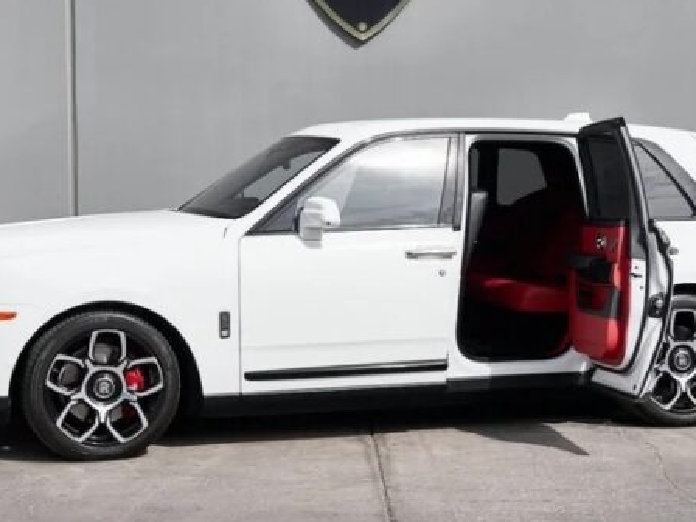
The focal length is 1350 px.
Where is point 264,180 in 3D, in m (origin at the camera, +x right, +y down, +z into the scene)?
(-0.45, -0.43, 7.32)

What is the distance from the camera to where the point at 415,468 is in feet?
21.4

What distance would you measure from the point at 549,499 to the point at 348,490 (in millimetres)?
907

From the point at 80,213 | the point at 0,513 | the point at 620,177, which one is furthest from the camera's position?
the point at 80,213

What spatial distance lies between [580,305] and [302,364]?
152 centimetres

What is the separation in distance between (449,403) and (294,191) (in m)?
1.41

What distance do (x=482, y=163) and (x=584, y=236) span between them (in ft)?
4.05

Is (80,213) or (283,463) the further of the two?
(80,213)

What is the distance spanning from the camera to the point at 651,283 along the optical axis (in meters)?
6.74

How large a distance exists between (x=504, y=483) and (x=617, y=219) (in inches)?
60.6

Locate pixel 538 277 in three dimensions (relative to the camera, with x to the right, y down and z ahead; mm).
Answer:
(1119, 96, 7894)

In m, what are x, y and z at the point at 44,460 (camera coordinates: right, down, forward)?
(-1.51, 0.99, 6.70)

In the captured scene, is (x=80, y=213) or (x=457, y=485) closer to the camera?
(x=457, y=485)

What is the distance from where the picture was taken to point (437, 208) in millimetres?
7040

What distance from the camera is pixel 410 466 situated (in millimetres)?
6558

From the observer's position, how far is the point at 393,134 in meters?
7.13

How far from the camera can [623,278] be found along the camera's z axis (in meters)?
6.77

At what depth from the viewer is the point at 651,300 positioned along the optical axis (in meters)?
6.74

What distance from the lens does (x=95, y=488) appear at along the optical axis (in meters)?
6.16

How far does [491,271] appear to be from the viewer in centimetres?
803

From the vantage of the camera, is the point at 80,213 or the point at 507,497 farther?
the point at 80,213

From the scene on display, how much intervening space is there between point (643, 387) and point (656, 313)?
1.30ft

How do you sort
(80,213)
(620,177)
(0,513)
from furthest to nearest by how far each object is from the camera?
1. (80,213)
2. (620,177)
3. (0,513)
